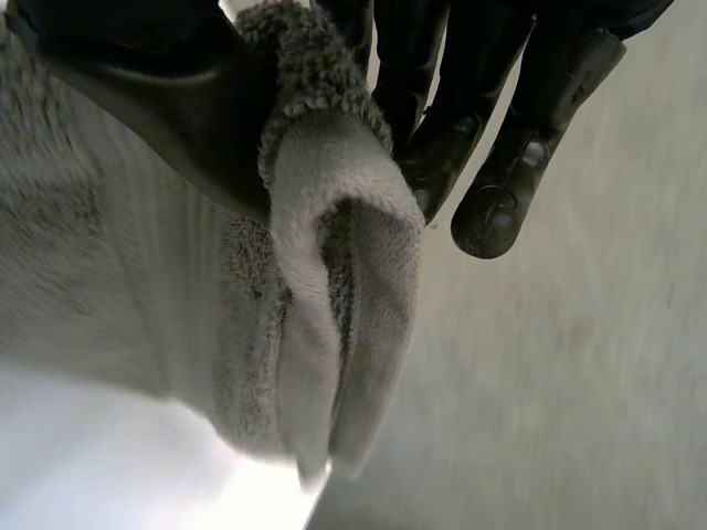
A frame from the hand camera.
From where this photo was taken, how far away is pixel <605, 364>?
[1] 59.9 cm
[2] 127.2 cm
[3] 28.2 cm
[1]
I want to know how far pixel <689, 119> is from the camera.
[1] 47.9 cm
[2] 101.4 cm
[1]
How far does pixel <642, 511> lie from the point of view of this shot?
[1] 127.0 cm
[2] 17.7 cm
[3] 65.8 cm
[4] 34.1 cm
[3]
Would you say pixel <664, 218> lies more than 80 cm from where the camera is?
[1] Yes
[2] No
[2]
